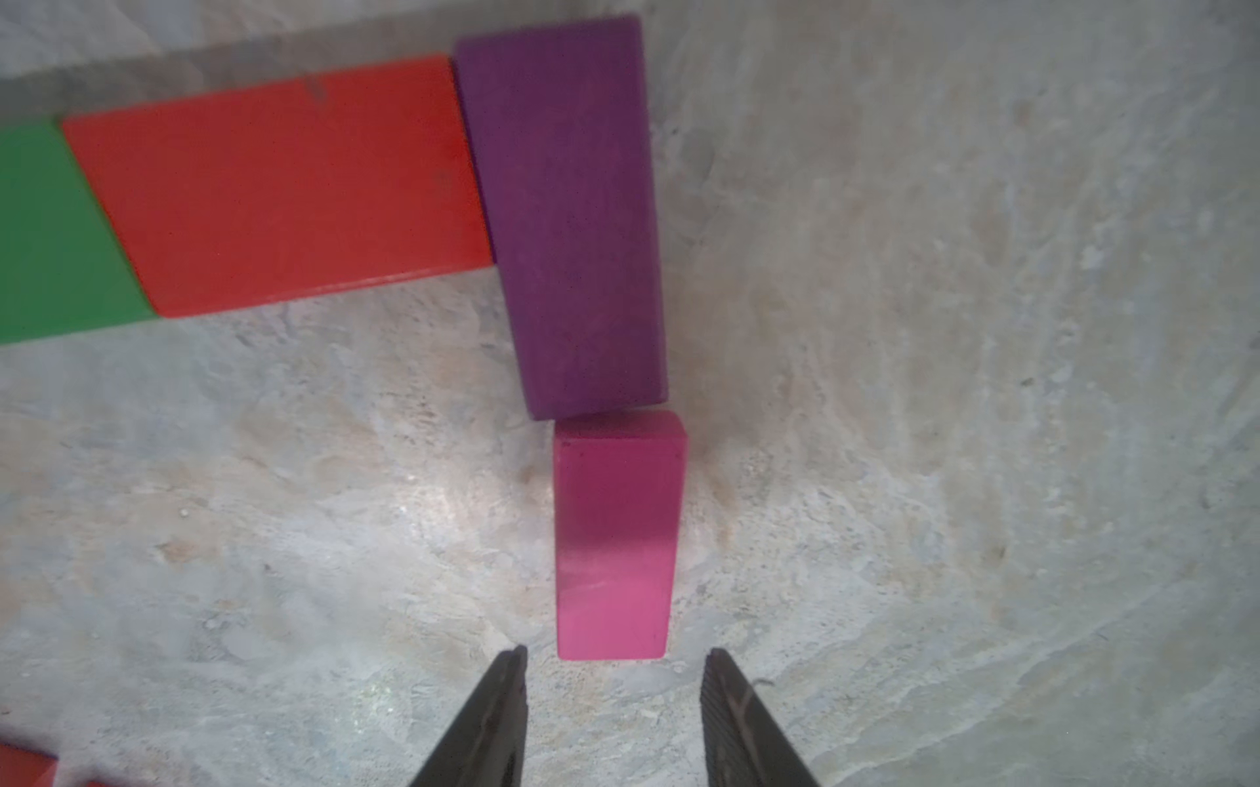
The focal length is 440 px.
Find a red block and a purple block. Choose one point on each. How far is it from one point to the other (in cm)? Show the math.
Red block: pixel (299, 187), depth ≈ 7.3 cm
Purple block: pixel (553, 94), depth ≈ 7.0 cm
Offset across the image ≈ 4.4 cm
Depth offset = 7.3 − 7.0 = 0.3 cm
Distance = √(offset across the image² + depth offset²) = √(4.4² + 0.3²) = 4.4 cm
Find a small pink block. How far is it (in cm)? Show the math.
Pixel: (619, 454)
Edges: (556, 536), (677, 534)
Apparent span = √((677 − 556)² + (536 − 534)²) = 121 px
True span ≈ 2.7 cm
Distance from the camera = focal length × true span ÷ apparent span = 440 × 2.7 ÷ 121 = 9.8 cm
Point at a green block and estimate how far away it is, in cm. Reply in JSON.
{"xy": [89, 282], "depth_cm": 7.6}
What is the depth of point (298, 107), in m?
0.069
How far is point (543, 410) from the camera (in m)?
0.090
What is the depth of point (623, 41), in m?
0.068
